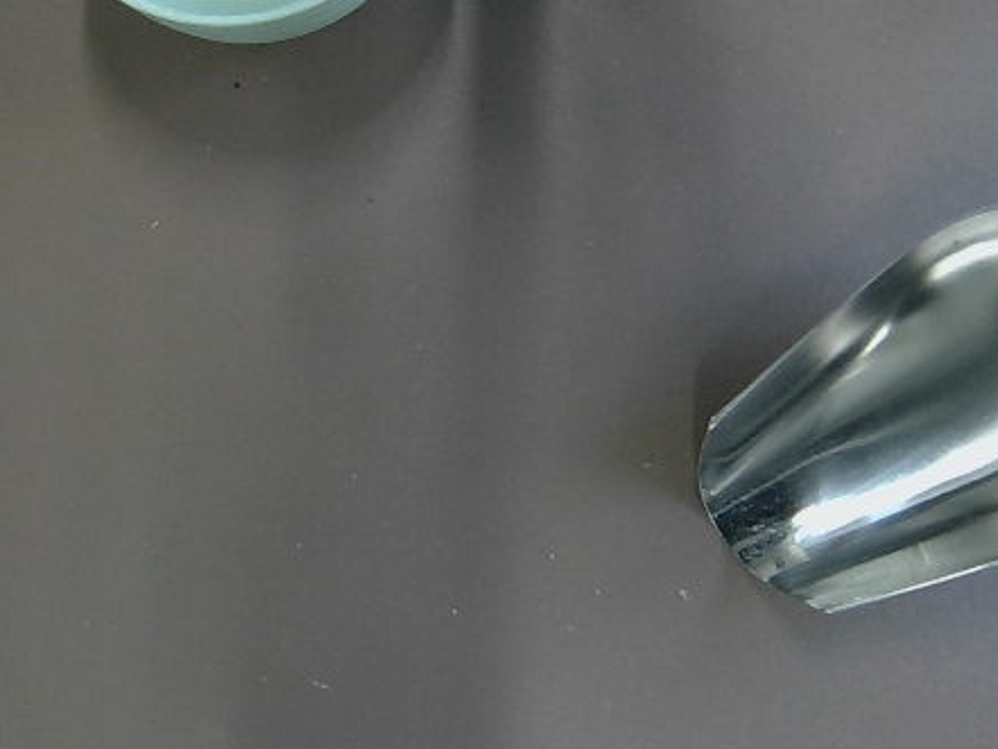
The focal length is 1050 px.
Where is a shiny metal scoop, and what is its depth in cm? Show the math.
Location: (942, 435)
Opposite edges: (888, 269), (987, 565)
Size in pixels = √((987 − 888)² + (565 − 269)²) = 312 px
True size ≈ 9.4 cm
Distance from the camera = focal length × true size ÷ size in pixels = 1050 × 9.4 ÷ 312 = 31.6 cm
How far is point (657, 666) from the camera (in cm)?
34.0
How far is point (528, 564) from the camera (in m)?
0.35
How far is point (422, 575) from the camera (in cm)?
35.1
